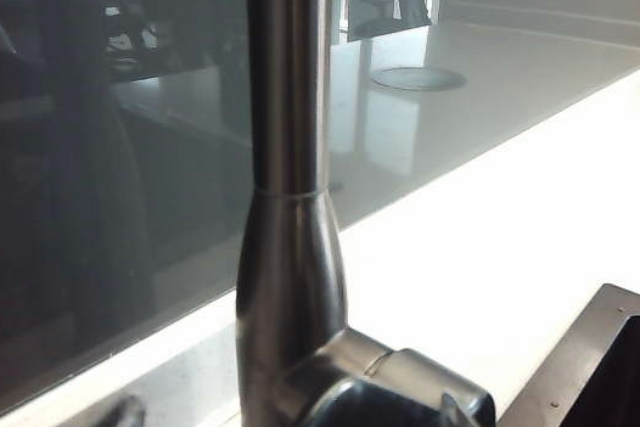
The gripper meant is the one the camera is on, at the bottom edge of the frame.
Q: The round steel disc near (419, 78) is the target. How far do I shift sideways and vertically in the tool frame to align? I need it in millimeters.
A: 57 mm right, then 33 mm down
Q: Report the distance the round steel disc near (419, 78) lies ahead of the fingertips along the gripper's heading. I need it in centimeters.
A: 29.6 cm
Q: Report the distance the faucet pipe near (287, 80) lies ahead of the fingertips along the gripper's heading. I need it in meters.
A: 0.088 m
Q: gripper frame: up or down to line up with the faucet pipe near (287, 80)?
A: Up
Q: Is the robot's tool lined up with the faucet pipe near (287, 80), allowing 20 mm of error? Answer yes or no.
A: No
